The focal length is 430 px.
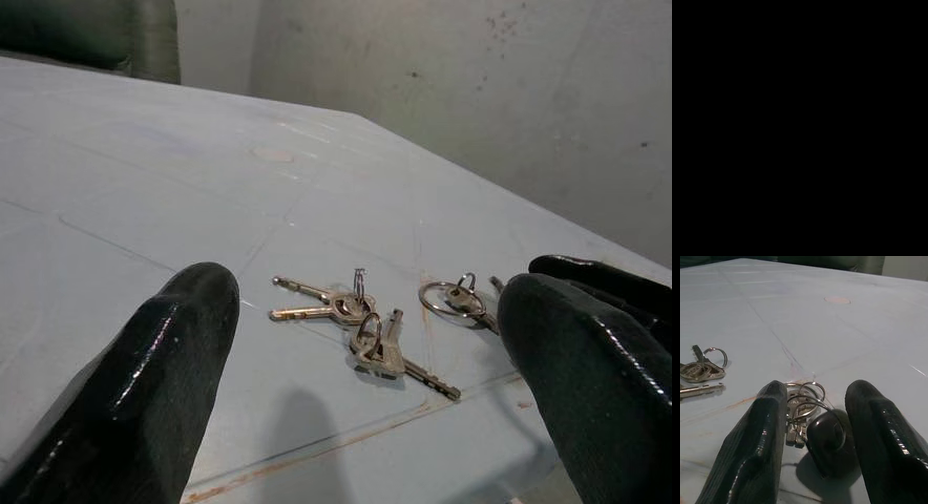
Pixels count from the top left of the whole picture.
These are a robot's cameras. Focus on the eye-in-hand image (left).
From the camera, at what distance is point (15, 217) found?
0.243 m

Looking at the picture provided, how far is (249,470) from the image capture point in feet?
0.457

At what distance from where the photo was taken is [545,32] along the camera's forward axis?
88.1 cm

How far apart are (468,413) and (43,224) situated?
251mm

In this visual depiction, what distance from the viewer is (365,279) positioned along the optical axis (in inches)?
11.03

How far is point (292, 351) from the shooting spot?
0.199 m

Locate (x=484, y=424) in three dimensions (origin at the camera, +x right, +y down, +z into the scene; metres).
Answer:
(0.062, 0.078, 0.188)

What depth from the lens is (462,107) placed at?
3.374 ft

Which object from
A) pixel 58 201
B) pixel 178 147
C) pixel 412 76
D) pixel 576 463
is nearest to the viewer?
pixel 576 463

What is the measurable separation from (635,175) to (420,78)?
0.564m

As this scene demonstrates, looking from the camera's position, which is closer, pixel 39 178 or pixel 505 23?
pixel 39 178

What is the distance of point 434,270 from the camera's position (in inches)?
12.60

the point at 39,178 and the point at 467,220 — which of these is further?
the point at 467,220

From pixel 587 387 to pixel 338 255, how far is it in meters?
0.238

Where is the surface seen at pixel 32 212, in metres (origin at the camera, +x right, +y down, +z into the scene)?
(-0.186, -0.021, 0.251)

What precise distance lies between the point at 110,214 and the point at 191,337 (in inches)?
9.46

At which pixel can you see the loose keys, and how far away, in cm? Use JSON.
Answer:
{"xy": [386, 360], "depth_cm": 20.3}

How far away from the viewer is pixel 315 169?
1.626 feet
